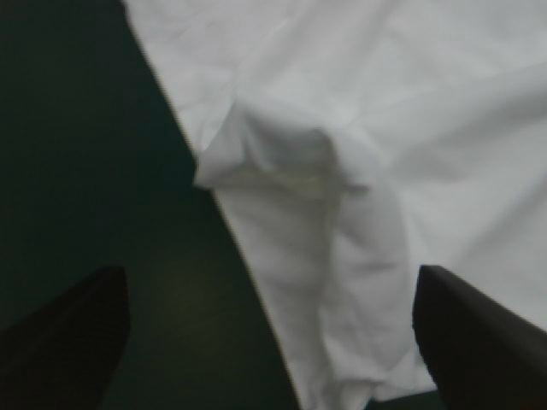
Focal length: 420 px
[request] sideways offset the T-shirt at [384, 128] vs gripper
Answer in millimetres. No need to be exact.
[reply] Right 71 mm
[request] Based on the hand-eye camera, up or down to aim at the T-shirt at [384, 128]?
[reply] Up
[request] How far must the end effector move forward until its tips are level with the T-shirt at [384, 128]? Answer in millimetres. No need to be exact.
[reply] About 157 mm
